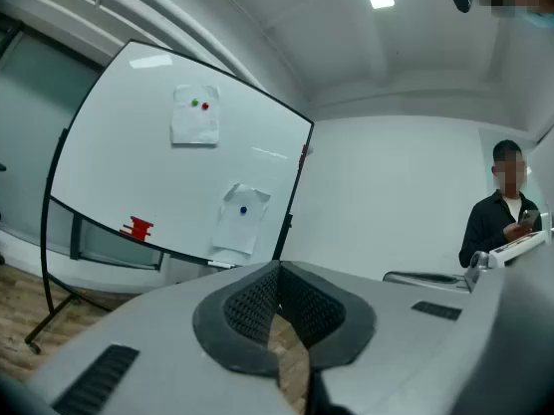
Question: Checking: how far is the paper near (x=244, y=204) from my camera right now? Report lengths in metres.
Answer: About 0.687m.

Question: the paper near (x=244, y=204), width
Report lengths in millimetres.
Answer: Probably around 197mm.

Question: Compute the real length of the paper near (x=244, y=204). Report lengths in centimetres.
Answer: 30.4cm or so.

